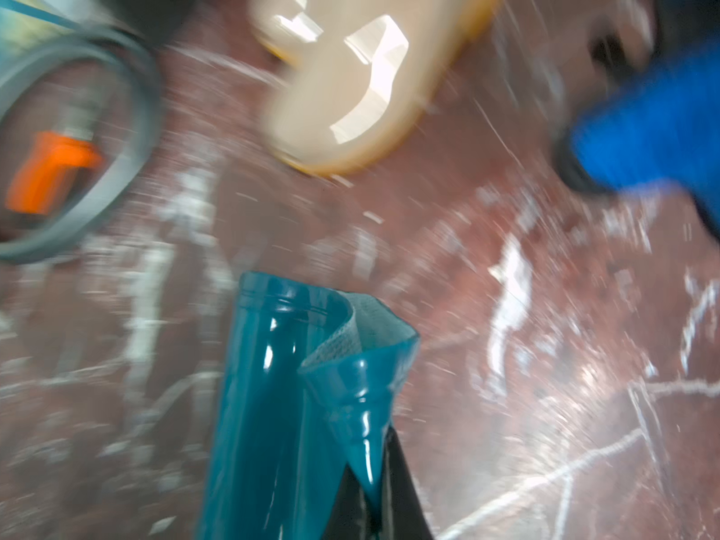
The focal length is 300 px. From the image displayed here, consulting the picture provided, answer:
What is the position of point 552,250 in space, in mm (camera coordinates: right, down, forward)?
(138, -13, 210)

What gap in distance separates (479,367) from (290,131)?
0.680 feet

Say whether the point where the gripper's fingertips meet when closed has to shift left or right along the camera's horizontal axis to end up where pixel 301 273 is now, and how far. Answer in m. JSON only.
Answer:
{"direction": "left", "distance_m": 0.051}

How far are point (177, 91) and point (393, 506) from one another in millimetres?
363

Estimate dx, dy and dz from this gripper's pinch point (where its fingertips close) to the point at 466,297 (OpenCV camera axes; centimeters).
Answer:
(7.3, -3.2, 12.1)

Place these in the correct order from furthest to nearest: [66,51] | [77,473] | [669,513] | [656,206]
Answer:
[66,51] → [77,473] → [656,206] → [669,513]

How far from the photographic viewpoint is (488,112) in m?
0.237

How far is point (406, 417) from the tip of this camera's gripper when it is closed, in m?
0.128

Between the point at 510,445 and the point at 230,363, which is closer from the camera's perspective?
the point at 510,445

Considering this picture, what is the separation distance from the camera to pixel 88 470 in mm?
250

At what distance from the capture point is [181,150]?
0.939 ft

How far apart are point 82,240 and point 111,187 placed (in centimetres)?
6.0

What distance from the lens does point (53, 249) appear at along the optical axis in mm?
270

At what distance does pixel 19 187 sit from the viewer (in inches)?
12.36

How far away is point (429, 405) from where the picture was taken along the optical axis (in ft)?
0.685

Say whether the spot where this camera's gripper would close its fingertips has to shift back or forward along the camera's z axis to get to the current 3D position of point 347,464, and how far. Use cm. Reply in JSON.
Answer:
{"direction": "back", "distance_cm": 2.0}

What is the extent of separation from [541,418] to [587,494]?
0.047 m

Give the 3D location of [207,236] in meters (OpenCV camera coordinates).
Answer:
(-0.131, -0.027, 0.266)

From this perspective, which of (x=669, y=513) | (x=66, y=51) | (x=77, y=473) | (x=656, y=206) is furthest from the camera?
(x=66, y=51)

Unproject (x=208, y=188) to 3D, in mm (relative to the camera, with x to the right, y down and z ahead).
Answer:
(-133, -68, 274)

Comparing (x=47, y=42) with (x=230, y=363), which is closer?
(x=230, y=363)

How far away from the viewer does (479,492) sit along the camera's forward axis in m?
0.194

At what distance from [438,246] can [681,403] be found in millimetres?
178

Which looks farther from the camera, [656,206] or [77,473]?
[77,473]

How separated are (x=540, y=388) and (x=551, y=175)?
144 mm

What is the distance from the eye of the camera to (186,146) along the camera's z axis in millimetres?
286

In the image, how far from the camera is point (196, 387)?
0.802ft
